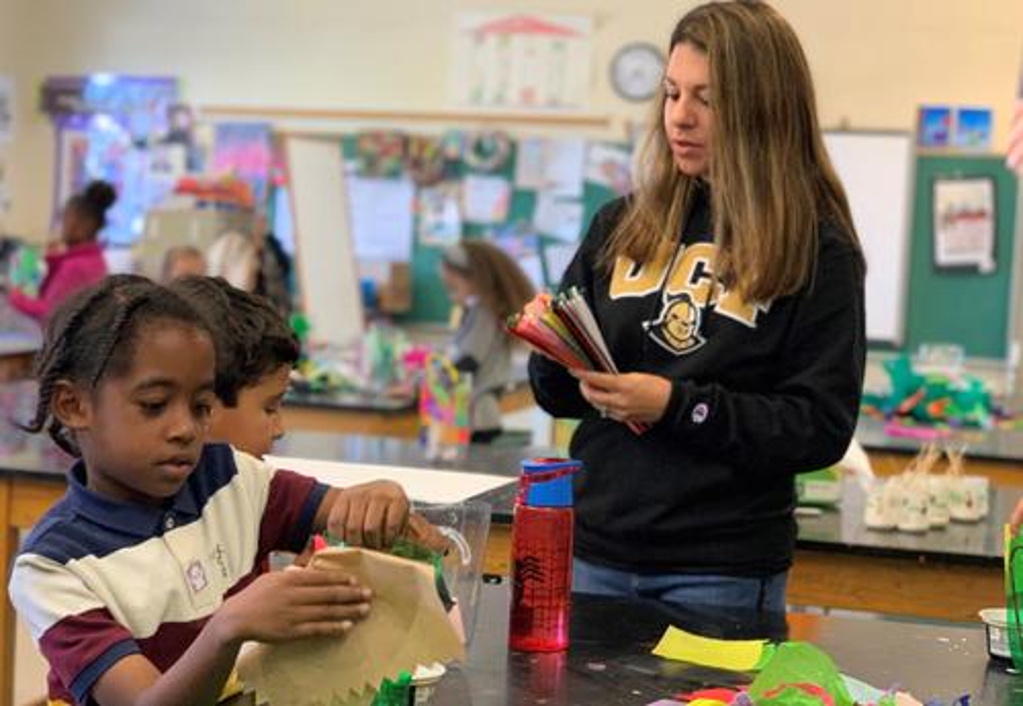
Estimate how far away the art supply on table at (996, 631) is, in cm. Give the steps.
Opposite edges: (993, 607), (998, 659)
Physical span: about 5.9 cm
Span in pixels = sqrt((998 - 993)^2 + (659 - 607)^2) = 52 px
Focal length: about 1540 px
Distance from the camera = focal length * physical span / span in pixels = 1540 * 5.9 / 52 = 174.7 cm
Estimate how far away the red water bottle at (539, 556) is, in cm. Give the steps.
Opposite edges: (546, 458), (538, 652)
Physical span: about 20.7 cm
Span in pixels = sqrt((546 - 538)^2 + (652 - 458)^2) = 194 px
Distance from the camera = focal length * physical span / span in pixels = 1540 * 20.7 / 194 = 164.3 cm
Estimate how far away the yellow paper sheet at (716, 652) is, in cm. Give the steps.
Opposite edges: (658, 642), (762, 657)
Physical span: about 11.3 cm
Span in pixels = sqrt((762 - 658)^2 + (657 - 642)^2) = 105 px
Distance from the camera = focal length * physical span / span in pixels = 1540 * 11.3 / 105 = 165.7 cm
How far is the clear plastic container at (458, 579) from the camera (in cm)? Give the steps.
Opposite edges: (416, 501), (470, 644)
Physical span: about 15.4 cm
Span in pixels = sqrt((470 - 416)^2 + (644 - 501)^2) = 153 px
Distance from the camera = focal length * physical span / span in pixels = 1540 * 15.4 / 153 = 155.0 cm
